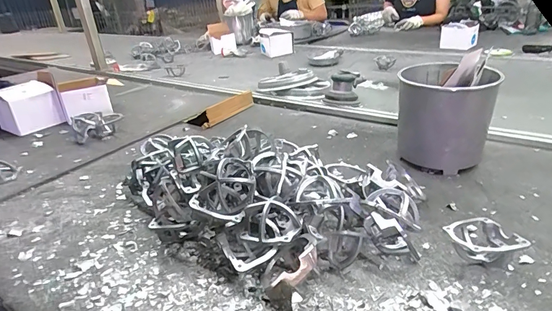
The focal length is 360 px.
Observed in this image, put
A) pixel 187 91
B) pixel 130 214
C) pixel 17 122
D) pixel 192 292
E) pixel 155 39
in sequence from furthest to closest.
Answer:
pixel 155 39 > pixel 187 91 > pixel 17 122 > pixel 130 214 > pixel 192 292

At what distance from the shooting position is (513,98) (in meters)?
1.037

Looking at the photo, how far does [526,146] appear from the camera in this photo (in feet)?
2.569

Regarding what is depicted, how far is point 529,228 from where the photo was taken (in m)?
0.552

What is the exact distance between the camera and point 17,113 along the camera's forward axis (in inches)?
42.05

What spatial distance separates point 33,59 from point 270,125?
175.9 centimetres

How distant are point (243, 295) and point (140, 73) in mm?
1486

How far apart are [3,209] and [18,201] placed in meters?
0.030

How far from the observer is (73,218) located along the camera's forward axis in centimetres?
65.5

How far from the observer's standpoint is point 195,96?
1.274 metres

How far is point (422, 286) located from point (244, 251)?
246 mm

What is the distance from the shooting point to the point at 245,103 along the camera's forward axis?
3.653ft

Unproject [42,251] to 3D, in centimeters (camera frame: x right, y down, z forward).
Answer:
(-37.0, 15.2, 57.4)

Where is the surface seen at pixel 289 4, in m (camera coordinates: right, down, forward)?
(0.105, -1.133, 2.726)

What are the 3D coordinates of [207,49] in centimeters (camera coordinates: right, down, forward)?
(-39.5, -60.3, 207.3)

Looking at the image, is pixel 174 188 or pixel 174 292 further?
pixel 174 188

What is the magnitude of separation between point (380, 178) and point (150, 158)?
0.431 metres

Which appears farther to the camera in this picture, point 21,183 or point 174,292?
point 21,183

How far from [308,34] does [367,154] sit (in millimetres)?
1523

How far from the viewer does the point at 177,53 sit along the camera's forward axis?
2037 millimetres

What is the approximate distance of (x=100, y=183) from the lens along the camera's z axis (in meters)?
0.772

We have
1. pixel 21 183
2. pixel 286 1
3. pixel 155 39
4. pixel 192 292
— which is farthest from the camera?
pixel 286 1

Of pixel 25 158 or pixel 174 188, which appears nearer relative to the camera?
pixel 174 188
